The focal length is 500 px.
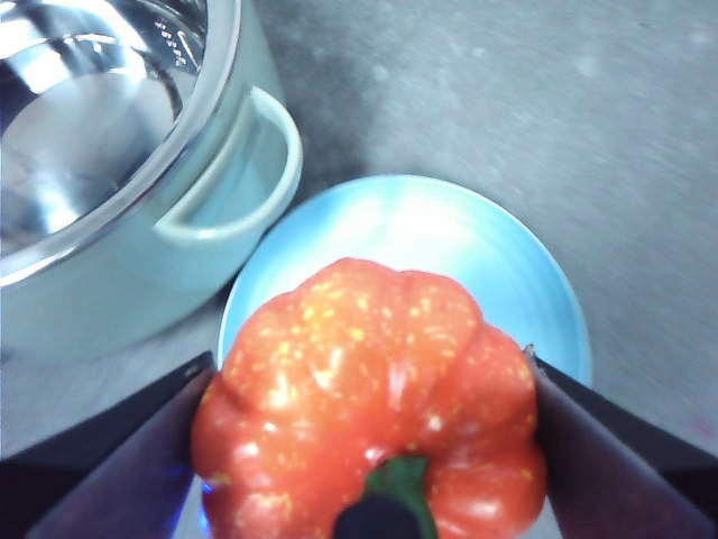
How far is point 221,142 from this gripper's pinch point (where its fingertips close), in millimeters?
120

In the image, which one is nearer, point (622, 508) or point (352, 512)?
point (352, 512)

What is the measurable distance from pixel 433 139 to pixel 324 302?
0.864 feet

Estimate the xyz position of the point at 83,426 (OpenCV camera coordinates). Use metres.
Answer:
(-0.050, 0.028, 0.089)

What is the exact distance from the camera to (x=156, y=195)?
188mm

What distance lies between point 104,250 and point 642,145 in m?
0.329

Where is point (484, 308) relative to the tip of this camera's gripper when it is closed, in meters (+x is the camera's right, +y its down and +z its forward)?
(0.071, -0.001, 0.175)

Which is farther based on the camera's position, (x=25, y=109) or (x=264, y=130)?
(x=25, y=109)

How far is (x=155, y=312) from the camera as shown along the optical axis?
9.89 inches

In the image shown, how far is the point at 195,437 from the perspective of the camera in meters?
0.104

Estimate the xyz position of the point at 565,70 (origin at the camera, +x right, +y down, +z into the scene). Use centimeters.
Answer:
(13.9, -13.9, 35.7)

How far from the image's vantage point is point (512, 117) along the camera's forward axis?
34.7 centimetres

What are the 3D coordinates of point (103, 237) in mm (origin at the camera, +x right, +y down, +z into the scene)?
(-95, -11, 183)

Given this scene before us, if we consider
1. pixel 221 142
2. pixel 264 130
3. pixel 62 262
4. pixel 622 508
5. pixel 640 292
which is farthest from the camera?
pixel 640 292

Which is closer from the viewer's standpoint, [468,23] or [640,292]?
[640,292]

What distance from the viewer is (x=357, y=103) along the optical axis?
34.9 centimetres

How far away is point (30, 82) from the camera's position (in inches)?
12.78

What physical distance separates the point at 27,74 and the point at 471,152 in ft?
0.952

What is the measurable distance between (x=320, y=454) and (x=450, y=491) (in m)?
0.027

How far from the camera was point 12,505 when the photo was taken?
0.064 m

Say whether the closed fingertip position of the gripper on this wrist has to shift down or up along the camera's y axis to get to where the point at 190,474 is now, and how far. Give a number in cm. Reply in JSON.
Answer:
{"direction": "down", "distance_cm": 2.0}

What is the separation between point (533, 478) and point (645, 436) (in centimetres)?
2.4

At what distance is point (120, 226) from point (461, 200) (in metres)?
0.193

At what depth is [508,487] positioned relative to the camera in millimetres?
99

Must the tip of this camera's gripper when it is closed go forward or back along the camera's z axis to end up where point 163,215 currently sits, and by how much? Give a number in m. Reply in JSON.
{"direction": "forward", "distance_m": 0.062}

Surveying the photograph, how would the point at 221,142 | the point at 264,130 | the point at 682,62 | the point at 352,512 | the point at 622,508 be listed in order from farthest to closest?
the point at 682,62 > the point at 264,130 > the point at 221,142 > the point at 622,508 > the point at 352,512

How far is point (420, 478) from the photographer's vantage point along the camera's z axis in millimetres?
86
